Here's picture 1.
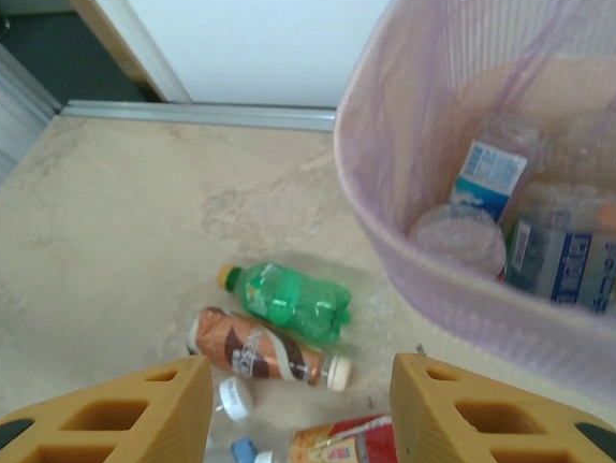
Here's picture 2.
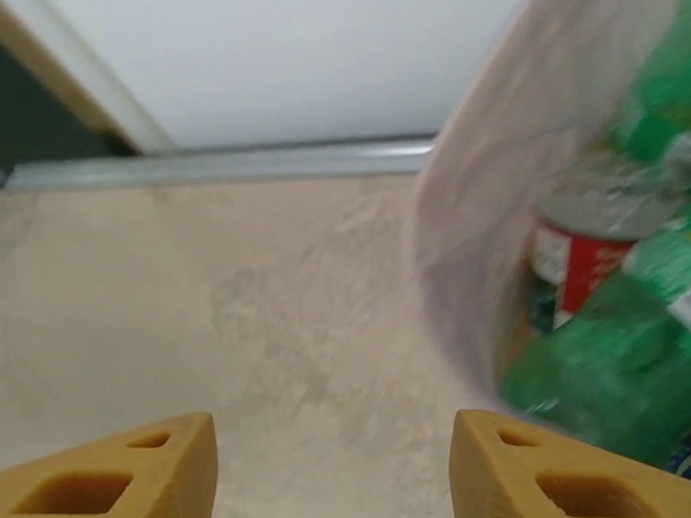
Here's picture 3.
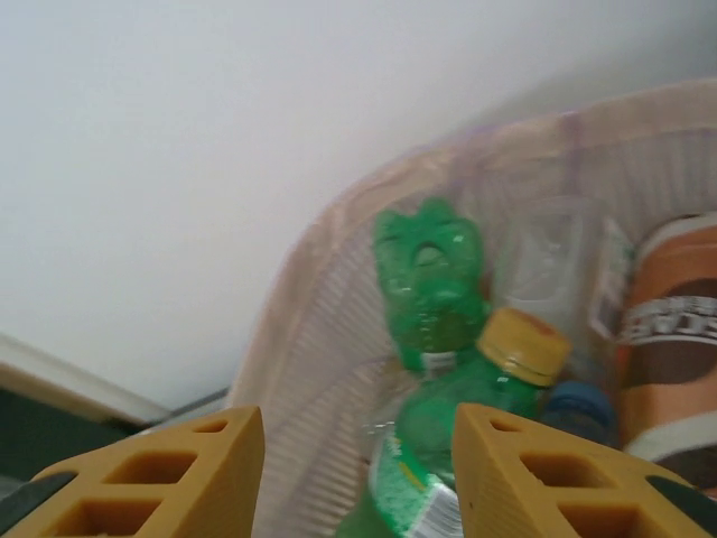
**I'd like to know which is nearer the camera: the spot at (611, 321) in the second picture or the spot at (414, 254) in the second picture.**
the spot at (414, 254) in the second picture

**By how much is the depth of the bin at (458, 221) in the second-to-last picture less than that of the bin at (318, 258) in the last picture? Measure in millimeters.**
45 mm

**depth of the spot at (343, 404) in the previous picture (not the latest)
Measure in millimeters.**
~483 mm

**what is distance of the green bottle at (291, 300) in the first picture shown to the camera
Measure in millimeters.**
~425 mm

